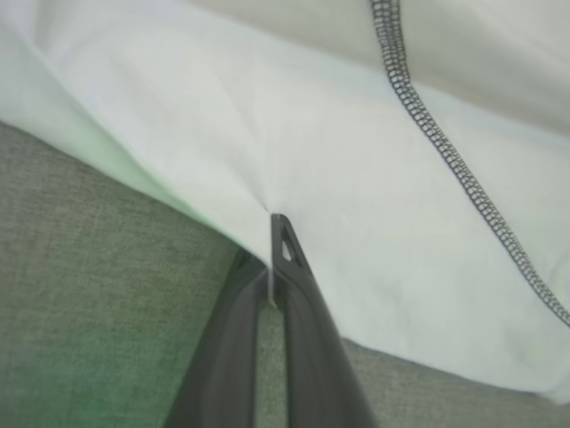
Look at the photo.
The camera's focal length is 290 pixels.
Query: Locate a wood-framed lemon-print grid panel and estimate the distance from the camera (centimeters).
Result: not in frame
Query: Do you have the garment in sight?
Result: yes
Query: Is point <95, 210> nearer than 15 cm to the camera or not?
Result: yes
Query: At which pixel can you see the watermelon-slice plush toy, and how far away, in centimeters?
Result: no watermelon-slice plush toy visible
